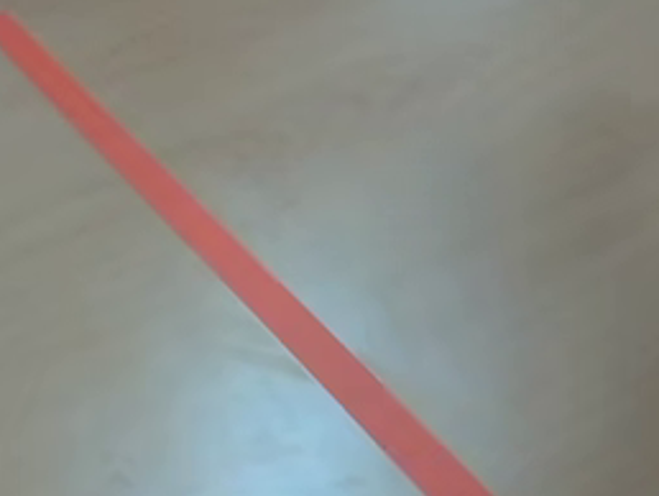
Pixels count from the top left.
1. distance from camera to pixel (197, 430) (centimetres)? Reply in plain English.
That's 38.6 cm.
2. What depth would a depth sensor at the camera report for pixel (210, 154) (centimetres)? Reply in plain English.
The camera is 50.5 cm from pixel (210, 154).
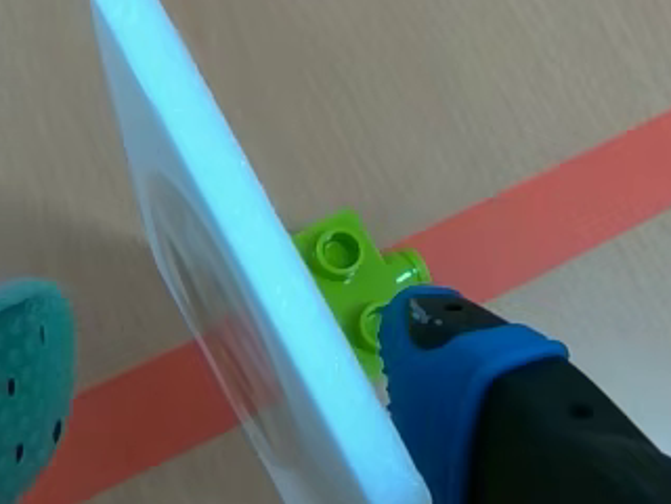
3. distance from camera to the small green brick @ (344, 255) (centimetres)? Reply in plain English.
That's 17.2 cm.
4. What depth would a depth sensor at the camera report for pixel (399, 122) (centimetres)? Reply in plain English.
The camera is 19.4 cm from pixel (399, 122).
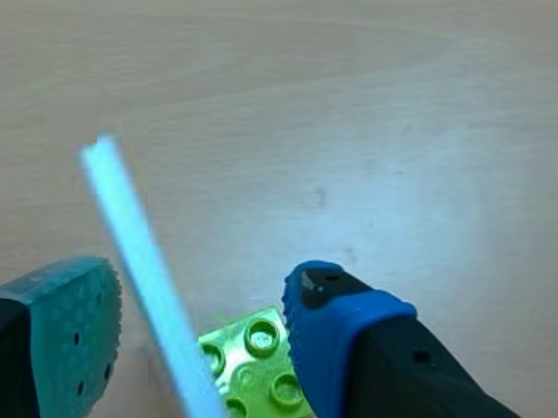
5. distance from camera to pixel (56, 145) (centimetres)? Reply in plain English.
That's 22.4 cm.
6. What depth would a depth sensor at the camera report for pixel (283, 196) (centimetres)? Reply in plain English.
The camera is 21.8 cm from pixel (283, 196).
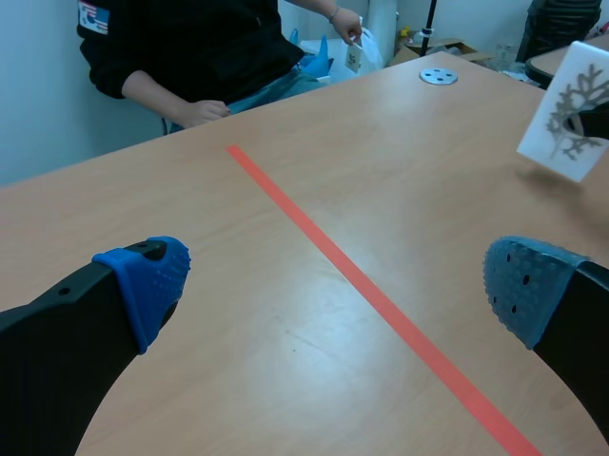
7. distance from camera to the card @ (568, 108) (centimetres)? Reply in plain English.
That's 45.1 cm.
8. What depth would a depth sensor at the camera report for pixel (453, 434) (centimetres)? Reply in plain English.
The camera is 29.7 cm from pixel (453, 434).
